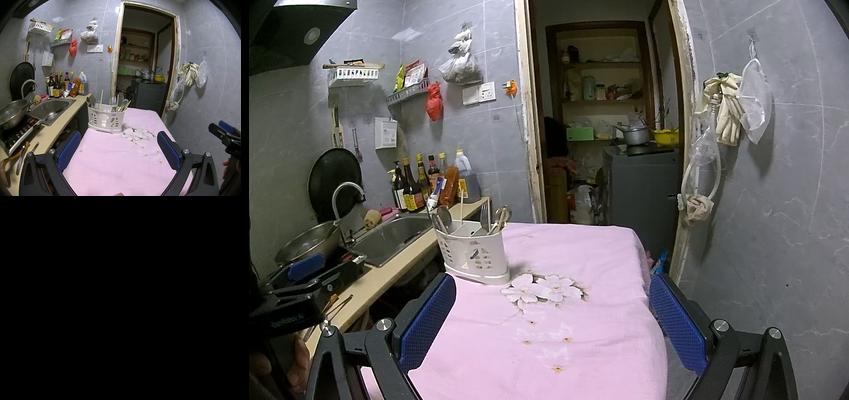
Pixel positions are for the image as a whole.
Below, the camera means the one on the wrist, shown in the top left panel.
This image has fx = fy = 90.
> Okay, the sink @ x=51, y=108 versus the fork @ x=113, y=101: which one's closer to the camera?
the fork
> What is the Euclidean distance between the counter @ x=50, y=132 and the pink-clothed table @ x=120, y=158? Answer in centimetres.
around 37.5 centimetres
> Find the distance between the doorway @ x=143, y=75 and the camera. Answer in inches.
around 63.0 inches
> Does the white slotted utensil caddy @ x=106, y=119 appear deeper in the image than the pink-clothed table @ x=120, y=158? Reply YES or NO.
YES
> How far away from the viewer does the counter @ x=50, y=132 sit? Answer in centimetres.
around 36.9 centimetres
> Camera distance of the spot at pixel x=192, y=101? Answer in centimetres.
around 74.3 centimetres
